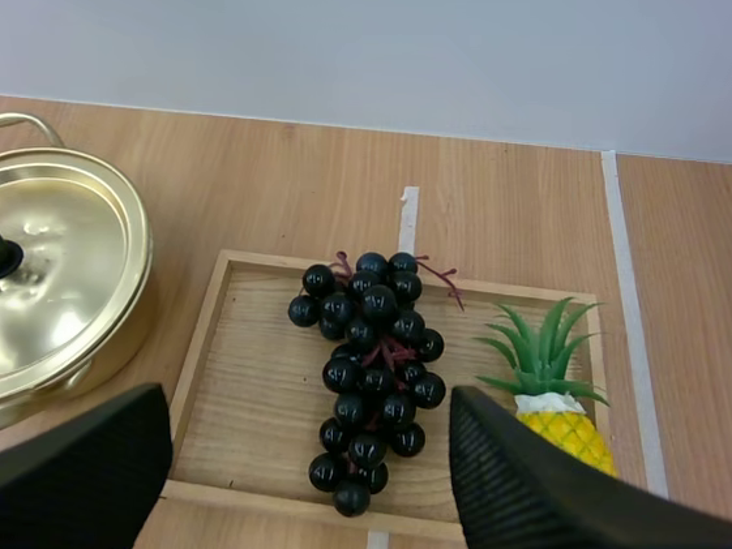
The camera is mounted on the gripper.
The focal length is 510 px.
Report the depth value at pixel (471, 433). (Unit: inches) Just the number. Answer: 4.0
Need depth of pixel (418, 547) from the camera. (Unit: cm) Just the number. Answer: 28.9
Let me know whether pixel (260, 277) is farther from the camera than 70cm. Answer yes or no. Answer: No.
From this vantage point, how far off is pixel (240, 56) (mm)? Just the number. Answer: 390
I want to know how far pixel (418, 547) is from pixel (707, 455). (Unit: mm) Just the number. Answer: 189
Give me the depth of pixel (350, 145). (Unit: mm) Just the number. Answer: 431
